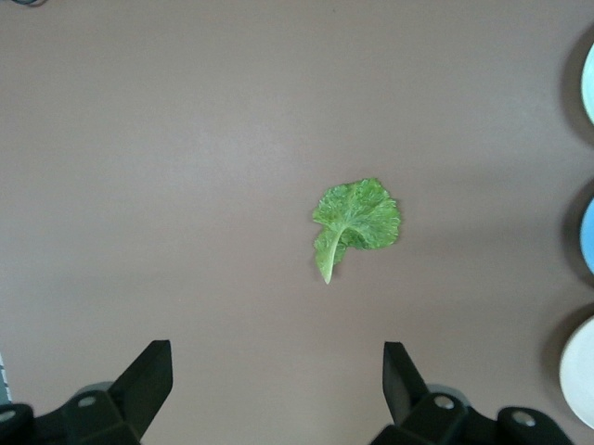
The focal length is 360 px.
Q1. please estimate depth for the spot at pixel [407, 196]
(in inches) Reply in plain English.
A1. I'd estimate 21.8 inches.

Q2. Find the distance between the spot at pixel [393, 288] and the camera. (in inches) Reply in plain English.
A2. I'd estimate 22.9 inches.

Q3. How long would a straight line from the spot at pixel [306, 14] to the spot at pixel [209, 63] be (inches)? Reply in plain English.
A3. That's roughly 6.5 inches.

